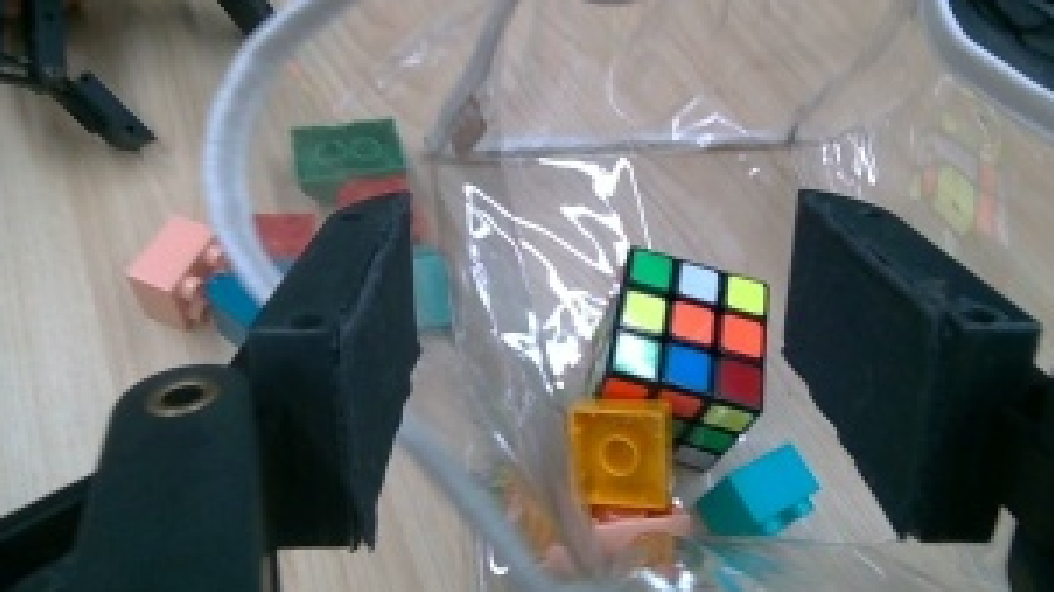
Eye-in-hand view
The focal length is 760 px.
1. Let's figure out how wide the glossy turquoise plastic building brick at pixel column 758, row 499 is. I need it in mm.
Roughly 24 millimeters
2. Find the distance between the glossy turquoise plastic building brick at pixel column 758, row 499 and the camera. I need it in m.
Roughly 0.27 meters
